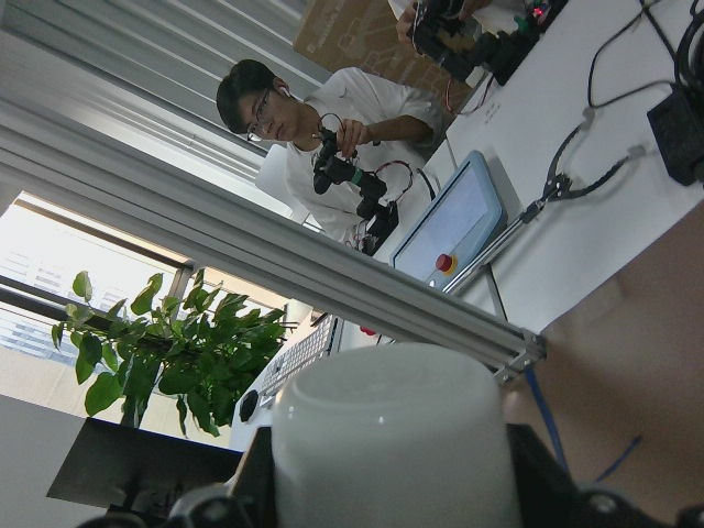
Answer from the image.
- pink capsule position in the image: Not visible
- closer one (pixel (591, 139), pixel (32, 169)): pixel (32, 169)
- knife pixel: No knife in view
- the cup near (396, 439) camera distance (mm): 105
